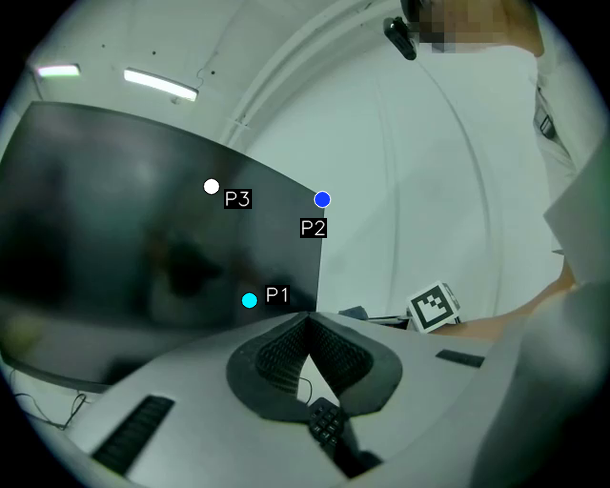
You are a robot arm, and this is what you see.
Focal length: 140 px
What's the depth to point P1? approximately 7.8 inches
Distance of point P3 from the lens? approximately 6.4 inches
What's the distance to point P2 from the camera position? approximately 12.9 inches
